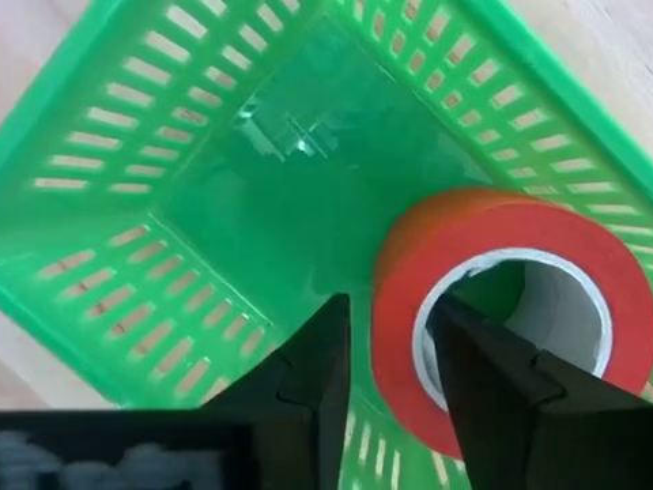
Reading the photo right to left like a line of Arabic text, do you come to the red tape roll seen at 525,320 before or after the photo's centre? before
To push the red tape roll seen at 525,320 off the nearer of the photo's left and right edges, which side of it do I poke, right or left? left
